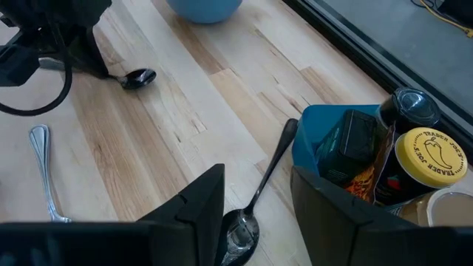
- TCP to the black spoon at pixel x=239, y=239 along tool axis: 7.8 cm
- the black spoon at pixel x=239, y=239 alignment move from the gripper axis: left 0.8 cm, then down 11.2 cm
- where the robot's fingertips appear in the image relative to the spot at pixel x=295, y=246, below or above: above
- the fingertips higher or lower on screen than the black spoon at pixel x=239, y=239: higher
